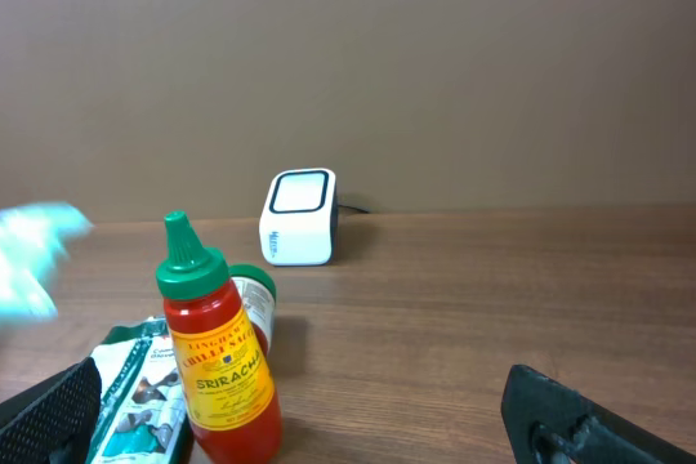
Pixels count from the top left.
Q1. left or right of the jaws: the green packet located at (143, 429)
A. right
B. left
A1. B.

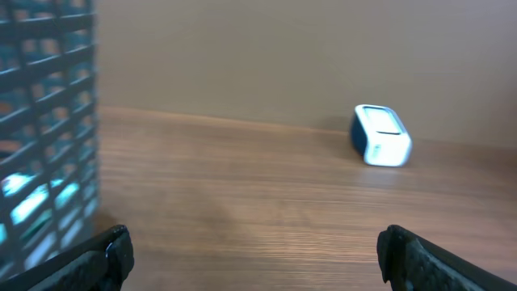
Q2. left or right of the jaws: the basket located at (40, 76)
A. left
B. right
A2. A.

